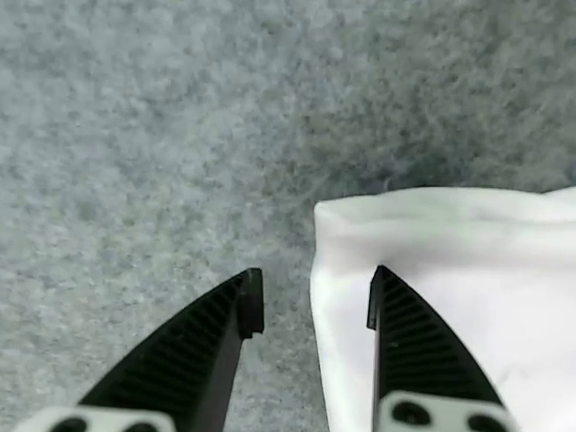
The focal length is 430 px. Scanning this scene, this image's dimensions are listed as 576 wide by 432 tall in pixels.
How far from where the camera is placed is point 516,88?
0.363ft

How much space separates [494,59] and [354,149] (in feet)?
0.131

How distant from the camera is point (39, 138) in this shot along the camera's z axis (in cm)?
11.3

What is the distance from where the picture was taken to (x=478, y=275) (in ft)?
0.429

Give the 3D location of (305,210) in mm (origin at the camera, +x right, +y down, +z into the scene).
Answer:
(5, -2, 127)

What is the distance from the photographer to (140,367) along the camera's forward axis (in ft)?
0.289

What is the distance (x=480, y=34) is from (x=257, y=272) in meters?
0.084

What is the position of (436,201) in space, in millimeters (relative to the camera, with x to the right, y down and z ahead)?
(41, -4, 121)

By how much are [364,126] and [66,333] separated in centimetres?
11.9

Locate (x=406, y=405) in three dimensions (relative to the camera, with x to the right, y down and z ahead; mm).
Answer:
(21, 33, 77)

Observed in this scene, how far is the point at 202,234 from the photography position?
0.425 feet

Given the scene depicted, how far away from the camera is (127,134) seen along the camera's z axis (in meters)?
0.114

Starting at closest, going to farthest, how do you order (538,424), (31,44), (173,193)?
(31,44) → (173,193) → (538,424)

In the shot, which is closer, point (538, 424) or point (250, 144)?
point (250, 144)

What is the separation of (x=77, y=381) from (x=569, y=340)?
0.567 feet

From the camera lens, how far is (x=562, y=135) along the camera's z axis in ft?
0.384

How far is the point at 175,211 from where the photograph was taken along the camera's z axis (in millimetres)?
126

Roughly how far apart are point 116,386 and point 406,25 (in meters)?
0.101

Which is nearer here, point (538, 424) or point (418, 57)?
point (418, 57)

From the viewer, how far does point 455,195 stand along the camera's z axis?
0.120 metres

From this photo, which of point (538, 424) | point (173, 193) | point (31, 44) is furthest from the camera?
point (538, 424)

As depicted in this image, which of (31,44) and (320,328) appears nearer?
(31,44)

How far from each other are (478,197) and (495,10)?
0.047 m
